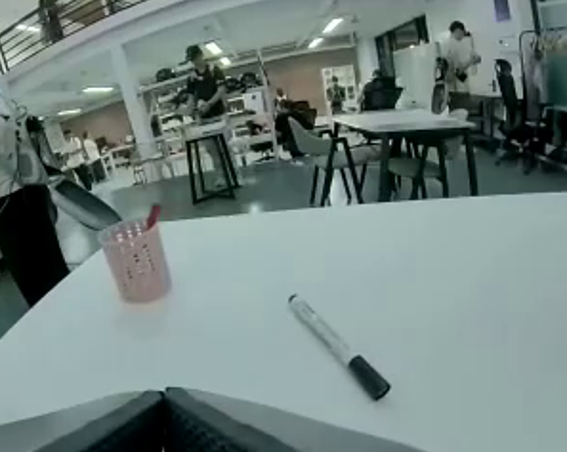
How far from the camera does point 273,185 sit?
11.437 ft

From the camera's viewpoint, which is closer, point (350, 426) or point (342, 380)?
point (350, 426)

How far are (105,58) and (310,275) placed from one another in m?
5.206

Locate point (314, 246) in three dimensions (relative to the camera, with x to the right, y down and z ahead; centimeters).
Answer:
(4.9, 3.3, 48.5)

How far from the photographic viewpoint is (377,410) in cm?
22.4

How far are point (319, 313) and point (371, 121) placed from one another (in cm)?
200.1

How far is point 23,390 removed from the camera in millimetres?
199

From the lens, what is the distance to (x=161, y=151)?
4.410m

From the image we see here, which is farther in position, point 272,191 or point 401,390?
point 272,191

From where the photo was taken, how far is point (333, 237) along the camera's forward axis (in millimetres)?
509

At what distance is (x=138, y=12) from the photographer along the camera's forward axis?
336.7 cm

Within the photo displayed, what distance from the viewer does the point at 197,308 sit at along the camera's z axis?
13.79 inches

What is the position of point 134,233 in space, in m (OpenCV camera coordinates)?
(-0.213, 0.009, 0.382)

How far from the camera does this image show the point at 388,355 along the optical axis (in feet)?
0.910

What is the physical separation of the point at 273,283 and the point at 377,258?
156 millimetres

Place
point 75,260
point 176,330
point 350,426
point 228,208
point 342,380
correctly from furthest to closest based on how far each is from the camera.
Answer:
point 228,208
point 75,260
point 176,330
point 342,380
point 350,426

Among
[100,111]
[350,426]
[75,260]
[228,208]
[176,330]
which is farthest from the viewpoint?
[100,111]

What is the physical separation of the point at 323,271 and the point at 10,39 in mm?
6485

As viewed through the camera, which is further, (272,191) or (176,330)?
(272,191)

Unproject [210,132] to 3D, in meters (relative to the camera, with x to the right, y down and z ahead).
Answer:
(-0.705, -0.985, 2.910)

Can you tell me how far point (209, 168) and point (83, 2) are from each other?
12.227 ft

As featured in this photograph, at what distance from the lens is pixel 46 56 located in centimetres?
329.7

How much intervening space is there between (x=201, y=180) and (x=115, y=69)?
2467 mm
